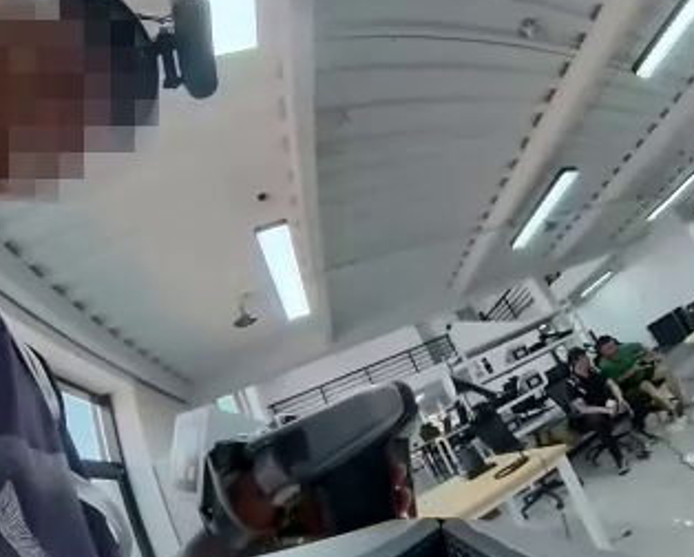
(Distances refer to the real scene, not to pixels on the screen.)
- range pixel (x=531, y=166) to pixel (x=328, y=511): 3.23 metres.
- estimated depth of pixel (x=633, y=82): 2.20 metres.
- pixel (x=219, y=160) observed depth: 1.98 metres.
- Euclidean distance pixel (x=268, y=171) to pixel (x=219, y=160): 0.31 metres.
